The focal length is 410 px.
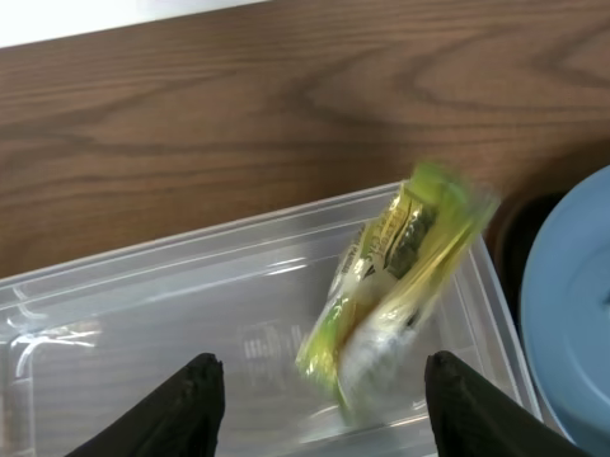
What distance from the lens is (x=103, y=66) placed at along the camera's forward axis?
35.7 centimetres

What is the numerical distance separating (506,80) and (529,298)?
17.3 cm

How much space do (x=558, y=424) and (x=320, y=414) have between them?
13.5 centimetres

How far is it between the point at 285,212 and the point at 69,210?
174 mm

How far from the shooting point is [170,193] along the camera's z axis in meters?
0.319

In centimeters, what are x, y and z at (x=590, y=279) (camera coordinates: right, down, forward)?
(18.8, 3.4, 26.2)

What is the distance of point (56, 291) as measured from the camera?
29.2cm

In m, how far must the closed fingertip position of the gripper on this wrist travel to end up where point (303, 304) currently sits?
0.188

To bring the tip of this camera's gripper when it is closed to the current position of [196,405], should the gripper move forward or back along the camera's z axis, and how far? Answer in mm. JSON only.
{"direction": "back", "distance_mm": 18}

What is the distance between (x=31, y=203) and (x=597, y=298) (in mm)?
419

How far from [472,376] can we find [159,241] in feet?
0.822

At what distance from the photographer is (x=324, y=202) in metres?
0.286

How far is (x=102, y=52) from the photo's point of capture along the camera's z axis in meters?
0.361

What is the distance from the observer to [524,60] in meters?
0.309

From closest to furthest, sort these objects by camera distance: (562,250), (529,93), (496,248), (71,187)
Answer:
(562,250) < (496,248) < (529,93) < (71,187)

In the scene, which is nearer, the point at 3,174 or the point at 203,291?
the point at 203,291

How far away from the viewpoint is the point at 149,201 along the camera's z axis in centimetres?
32.0

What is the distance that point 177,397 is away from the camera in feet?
0.231

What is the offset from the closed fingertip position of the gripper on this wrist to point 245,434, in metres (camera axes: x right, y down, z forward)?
(-0.041, 0.098, 0.170)

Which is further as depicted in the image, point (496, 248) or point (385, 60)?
point (385, 60)

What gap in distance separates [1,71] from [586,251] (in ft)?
1.595

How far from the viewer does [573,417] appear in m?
0.234

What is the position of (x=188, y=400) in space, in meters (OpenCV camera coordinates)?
(-0.020, 0.030, 0.073)

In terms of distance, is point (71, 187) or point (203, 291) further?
point (71, 187)

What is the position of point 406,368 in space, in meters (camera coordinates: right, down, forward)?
(0.065, 0.090, 0.261)

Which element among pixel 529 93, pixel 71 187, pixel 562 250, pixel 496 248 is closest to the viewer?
pixel 562 250

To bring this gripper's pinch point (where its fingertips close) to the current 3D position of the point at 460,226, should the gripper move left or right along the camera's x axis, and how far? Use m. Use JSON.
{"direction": "right", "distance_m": 0.064}
